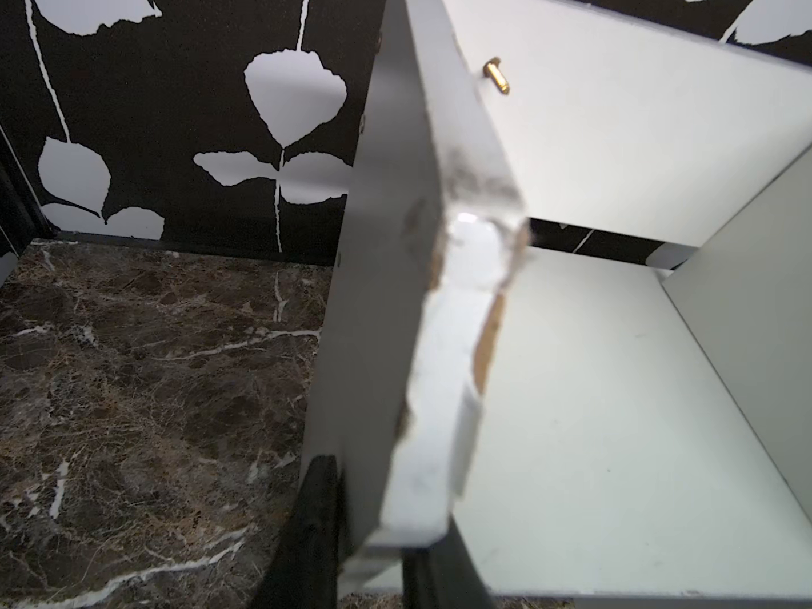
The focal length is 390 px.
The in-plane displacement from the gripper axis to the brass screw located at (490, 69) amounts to 4.4cm to the right and 8.1cm up.
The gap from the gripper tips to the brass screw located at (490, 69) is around 13.1cm.
